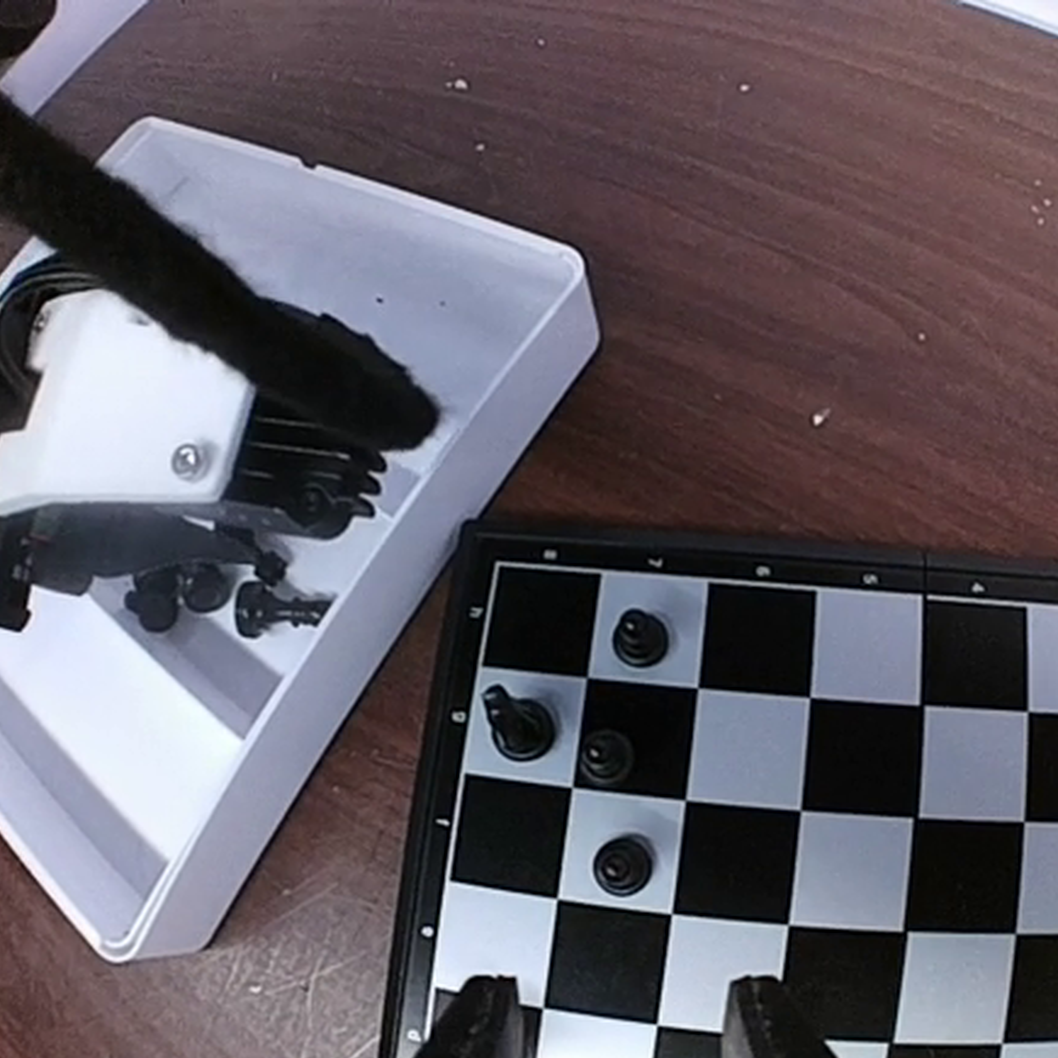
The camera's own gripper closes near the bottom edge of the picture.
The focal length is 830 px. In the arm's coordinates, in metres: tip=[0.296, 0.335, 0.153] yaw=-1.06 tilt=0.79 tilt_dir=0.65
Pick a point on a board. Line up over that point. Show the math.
Board: at (901, 813)
Spot straight below the gripper: (685, 945)
Error right in the picture ≈ 0.061 m
Error up in the picture ≈ 0.033 m
Picture right, in the arm's axes = (cos(yaw), sin(yaw)) = (cos(-1.06), sin(-1.06)) = (0.489, -0.872)
Picture up, in the arm's axes = (-sin(yaw), cos(yaw)) = (0.872, 0.489)
Move = error right × picture right + error up × picture up = 0.061 × (0.489, -0.872) + 0.033 × (0.872, 0.489) = (0.059, -0.037) m
Target = tip + move = (0.296, 0.335) + (0.059, -0.037) = (0.355, 0.298) m
Length of the move = √(0.059² + (-0.037)²) = 0.070 m
Lined up before the move (within 0.02 m)? 0.070 ≥ 0.02, so no
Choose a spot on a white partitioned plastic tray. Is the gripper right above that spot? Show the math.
White partitioned plastic tray: at (139, 764)
Spot straight below the gripper: (685, 945)
Error right in the picture ≈ -0.190 m
Error up in the picture ≈ 0.052 m
Picture right, in the arm's axes = (cos(yaw), sin(yaw)) = (cos(-1.06), sin(-1.06)) = (0.489, -0.872)
Picture up, in the arm's axes = (-sin(yaw), cos(yaw)) = (0.872, 0.489)
Move = error right × picture right + error up × picture up = -0.190 × (0.489, -0.872) + 0.052 × (0.872, 0.489) = (-0.048, 0.191) m
Target = tip + move = (0.296, 0.335) + (-0.048, 0.191) = (0.248, 0.526) m
Length of the move = √((-0.048)² + 0.191²) = 0.197 m
Lined up (within 0.02 m)? 0.197 ≥ 0.02, so no
